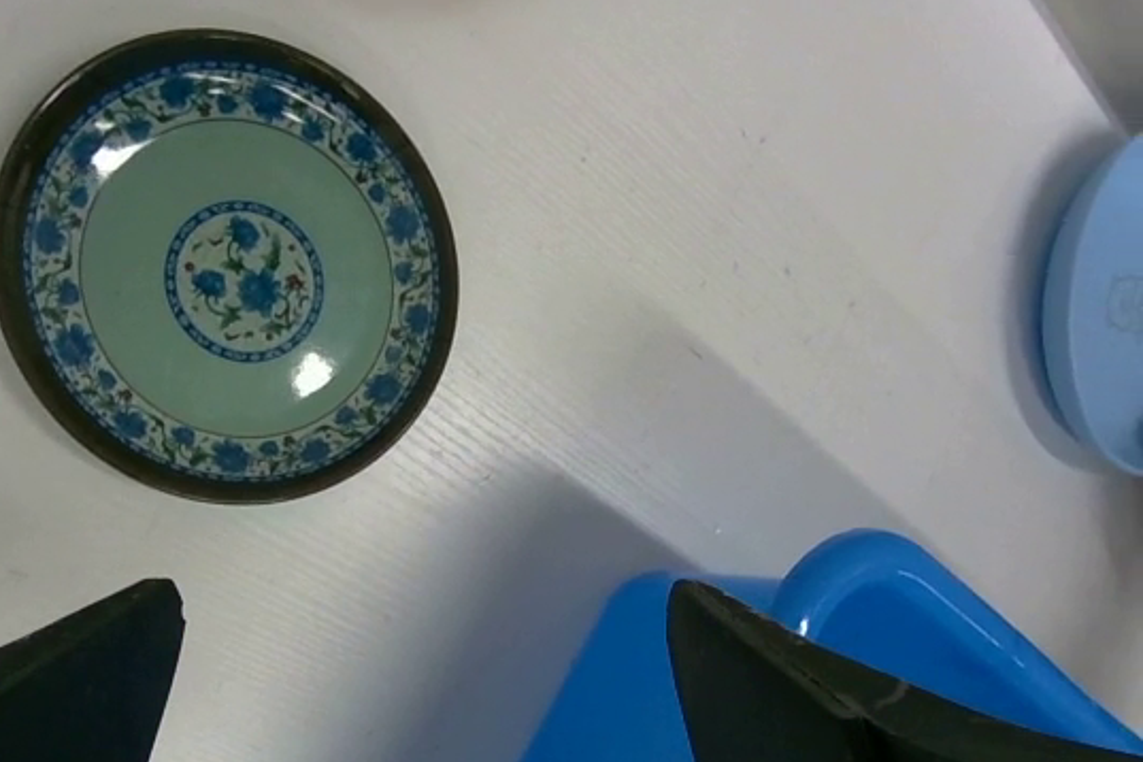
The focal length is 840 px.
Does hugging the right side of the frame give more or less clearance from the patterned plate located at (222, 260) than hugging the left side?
more
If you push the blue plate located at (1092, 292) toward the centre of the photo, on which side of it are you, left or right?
right
